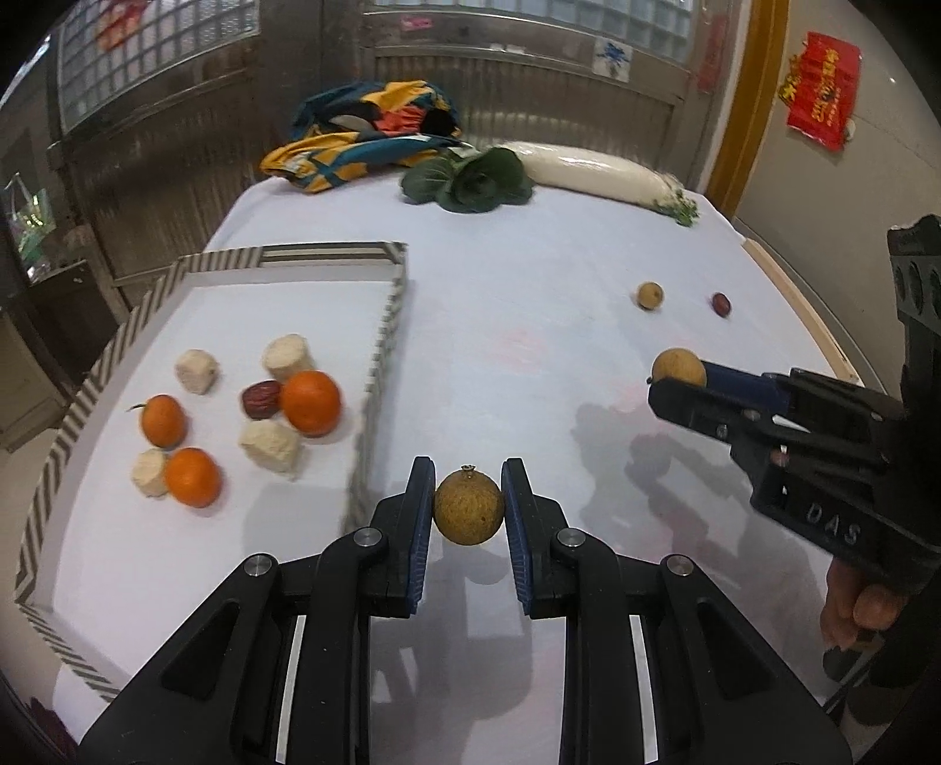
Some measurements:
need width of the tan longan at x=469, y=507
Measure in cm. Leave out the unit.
2.4
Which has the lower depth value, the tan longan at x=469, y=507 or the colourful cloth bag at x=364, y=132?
tan longan
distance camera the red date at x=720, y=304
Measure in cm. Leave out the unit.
29.8
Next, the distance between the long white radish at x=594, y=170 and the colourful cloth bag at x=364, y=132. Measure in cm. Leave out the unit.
33.4
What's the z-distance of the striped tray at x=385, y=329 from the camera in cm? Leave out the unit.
19.5
